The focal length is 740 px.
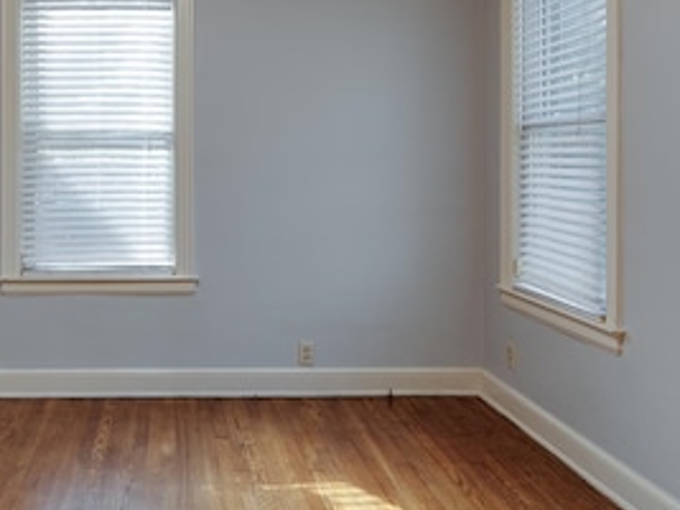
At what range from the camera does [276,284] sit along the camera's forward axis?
405cm

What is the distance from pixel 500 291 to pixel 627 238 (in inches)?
43.7

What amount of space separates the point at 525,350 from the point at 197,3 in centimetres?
235

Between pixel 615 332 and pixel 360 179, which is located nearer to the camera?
pixel 615 332

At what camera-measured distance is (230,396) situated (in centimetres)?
404

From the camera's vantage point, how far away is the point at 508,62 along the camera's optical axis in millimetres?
3877

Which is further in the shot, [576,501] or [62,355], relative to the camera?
[62,355]

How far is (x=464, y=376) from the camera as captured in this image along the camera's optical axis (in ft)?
14.3

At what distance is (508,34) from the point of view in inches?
152

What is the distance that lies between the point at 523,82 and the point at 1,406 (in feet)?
10.1

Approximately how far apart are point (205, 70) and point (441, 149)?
1.34 m

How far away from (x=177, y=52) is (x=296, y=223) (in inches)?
43.9

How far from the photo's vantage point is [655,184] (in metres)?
2.87

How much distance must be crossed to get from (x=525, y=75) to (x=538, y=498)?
189cm

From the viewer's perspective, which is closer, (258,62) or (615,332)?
(615,332)

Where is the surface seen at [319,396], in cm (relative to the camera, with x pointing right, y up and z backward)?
(-14, -74, -414)

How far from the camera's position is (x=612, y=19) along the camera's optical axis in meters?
3.01

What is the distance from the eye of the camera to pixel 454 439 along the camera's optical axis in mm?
3693

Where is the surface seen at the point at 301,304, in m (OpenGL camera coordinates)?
(-0.23, -0.25, -4.10)

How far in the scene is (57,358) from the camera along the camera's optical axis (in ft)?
12.5

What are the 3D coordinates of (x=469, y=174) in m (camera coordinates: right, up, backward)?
(0.65, 0.45, -4.22)
